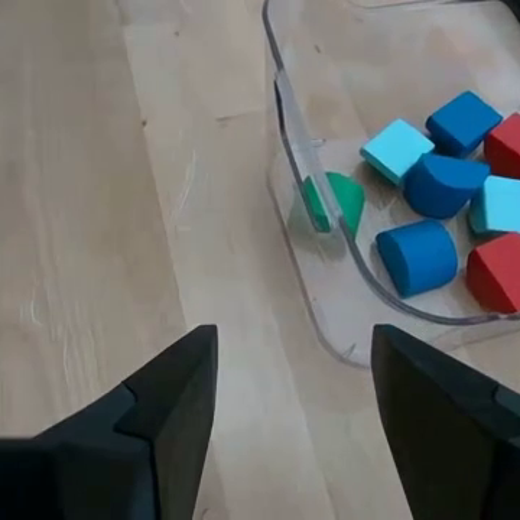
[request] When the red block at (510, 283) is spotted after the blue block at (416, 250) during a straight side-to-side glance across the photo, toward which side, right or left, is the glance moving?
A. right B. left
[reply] A
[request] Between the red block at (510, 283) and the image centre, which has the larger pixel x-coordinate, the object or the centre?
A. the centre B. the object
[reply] B
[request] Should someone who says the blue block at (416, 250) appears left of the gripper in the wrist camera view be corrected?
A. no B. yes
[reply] B
